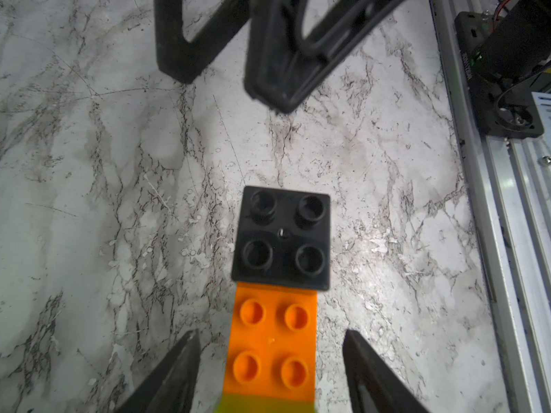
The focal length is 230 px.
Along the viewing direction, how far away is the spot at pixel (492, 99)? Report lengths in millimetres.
About 285 millimetres.
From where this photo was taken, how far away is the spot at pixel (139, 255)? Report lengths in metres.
0.198 metres.
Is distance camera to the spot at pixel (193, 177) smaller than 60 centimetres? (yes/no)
yes
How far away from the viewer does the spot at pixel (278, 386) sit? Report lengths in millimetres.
Around 74 millimetres.
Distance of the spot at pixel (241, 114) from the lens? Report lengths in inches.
10.3 inches from the camera.
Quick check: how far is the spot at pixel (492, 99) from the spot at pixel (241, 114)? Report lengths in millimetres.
Straight line: 298 millimetres.
